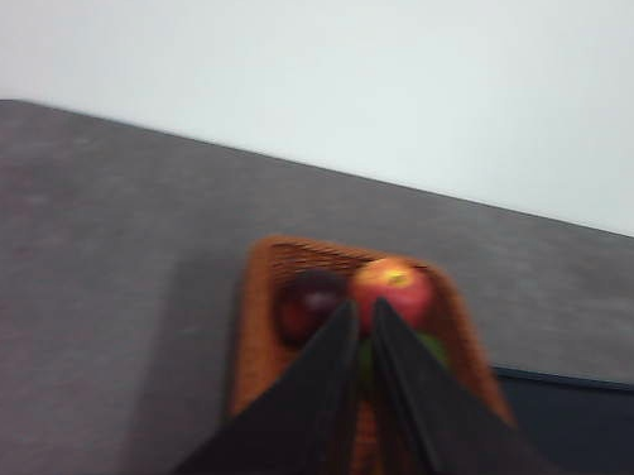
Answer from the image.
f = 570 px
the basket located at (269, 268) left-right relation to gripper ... left
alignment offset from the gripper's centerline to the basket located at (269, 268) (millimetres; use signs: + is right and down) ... (-84, 173)
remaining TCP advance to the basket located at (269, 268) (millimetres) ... 329
